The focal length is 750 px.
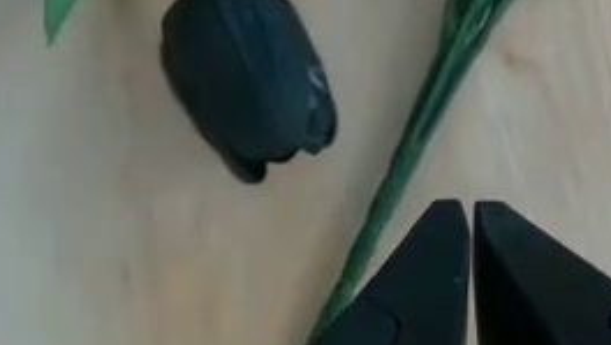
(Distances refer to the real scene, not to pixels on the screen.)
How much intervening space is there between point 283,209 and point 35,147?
6.0 cm

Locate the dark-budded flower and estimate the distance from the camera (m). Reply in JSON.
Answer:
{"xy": [246, 70], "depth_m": 0.162}

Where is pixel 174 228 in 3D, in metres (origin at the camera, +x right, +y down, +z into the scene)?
(-0.030, 0.013, 0.188)

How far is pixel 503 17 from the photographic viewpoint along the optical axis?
197mm

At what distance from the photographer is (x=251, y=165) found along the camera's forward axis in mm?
168

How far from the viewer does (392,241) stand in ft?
0.620

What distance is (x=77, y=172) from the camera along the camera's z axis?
0.188 m

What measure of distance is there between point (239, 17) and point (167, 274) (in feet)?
0.210

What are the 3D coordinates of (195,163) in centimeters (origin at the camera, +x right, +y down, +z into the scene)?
(-2.6, -0.3, 18.9)

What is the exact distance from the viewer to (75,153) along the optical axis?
0.618 ft

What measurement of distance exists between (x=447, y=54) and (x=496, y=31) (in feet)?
0.062

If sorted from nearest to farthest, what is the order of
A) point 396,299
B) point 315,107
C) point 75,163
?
point 396,299 → point 315,107 → point 75,163

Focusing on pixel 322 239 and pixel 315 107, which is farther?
pixel 322 239

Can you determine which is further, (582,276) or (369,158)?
(369,158)

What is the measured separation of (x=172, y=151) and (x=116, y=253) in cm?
2.7

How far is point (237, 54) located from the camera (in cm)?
16.3

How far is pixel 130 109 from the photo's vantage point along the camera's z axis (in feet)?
0.624

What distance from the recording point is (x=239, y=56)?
0.535 ft
